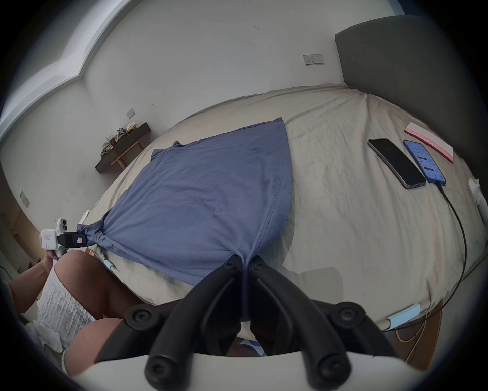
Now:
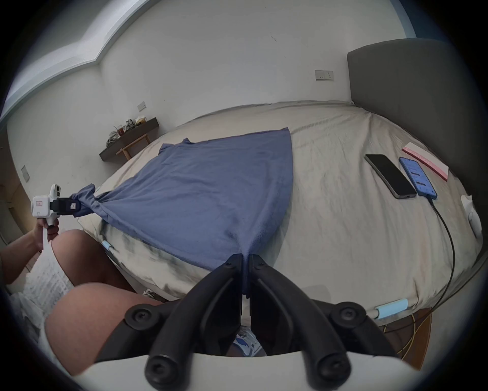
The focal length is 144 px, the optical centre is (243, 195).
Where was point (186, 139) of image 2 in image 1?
[176, 142]
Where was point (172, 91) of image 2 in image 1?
[159, 93]
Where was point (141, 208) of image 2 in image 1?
[137, 223]
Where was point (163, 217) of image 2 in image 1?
[158, 233]
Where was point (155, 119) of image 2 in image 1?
[145, 124]
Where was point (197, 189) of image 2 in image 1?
[190, 197]
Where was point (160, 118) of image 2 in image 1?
[151, 122]
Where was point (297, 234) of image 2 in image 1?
[301, 243]
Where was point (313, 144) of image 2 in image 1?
[310, 133]
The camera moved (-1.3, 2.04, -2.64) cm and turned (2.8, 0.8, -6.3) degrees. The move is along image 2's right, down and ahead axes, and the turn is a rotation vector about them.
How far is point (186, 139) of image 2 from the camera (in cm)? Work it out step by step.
In image 1: (176, 142)
Lens distortion: too large to triangulate
Depth by eye ≈ 63.1 cm
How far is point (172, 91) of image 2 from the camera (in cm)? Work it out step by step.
In image 1: (159, 93)
Lens distortion: too large to triangulate
Depth by eye ≈ 125.4 cm
